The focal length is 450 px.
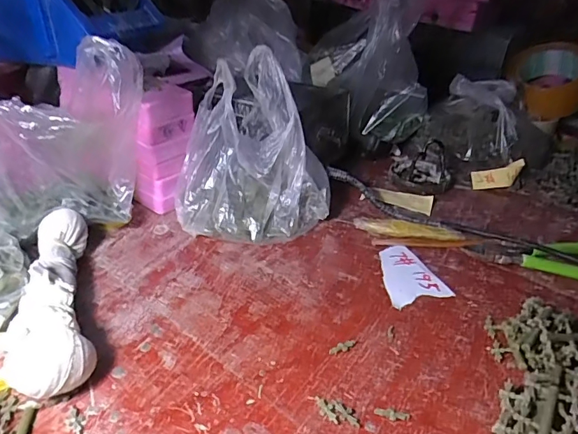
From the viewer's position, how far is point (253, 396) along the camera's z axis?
0.898ft

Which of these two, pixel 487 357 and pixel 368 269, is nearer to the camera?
pixel 487 357

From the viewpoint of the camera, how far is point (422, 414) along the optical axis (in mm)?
271

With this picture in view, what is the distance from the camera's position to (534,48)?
679mm

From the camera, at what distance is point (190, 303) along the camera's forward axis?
1.109ft

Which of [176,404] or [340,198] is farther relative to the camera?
[340,198]

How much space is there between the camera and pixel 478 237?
0.427 meters

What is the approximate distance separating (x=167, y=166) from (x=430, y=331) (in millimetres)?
270

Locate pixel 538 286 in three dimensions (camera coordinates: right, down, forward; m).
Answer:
(0.213, 0.059, 0.382)

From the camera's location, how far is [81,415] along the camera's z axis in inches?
10.10

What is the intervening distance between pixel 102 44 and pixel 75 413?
236 mm

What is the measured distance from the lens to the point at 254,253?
1.295ft

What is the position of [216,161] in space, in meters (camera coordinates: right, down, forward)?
(-0.067, -0.052, 0.415)

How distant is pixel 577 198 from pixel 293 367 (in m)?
0.408

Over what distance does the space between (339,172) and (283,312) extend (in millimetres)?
173

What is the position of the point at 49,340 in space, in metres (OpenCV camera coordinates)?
(-0.137, 0.070, 0.255)

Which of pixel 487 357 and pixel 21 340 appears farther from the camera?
pixel 487 357

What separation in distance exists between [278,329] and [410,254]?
6.12 inches

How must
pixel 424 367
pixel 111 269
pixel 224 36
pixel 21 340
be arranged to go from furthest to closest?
pixel 224 36 > pixel 111 269 > pixel 424 367 > pixel 21 340

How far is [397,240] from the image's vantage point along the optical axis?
1.388 feet

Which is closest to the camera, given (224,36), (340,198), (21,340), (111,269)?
(21,340)

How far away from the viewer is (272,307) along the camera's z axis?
341mm

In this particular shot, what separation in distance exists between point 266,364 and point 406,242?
0.193m
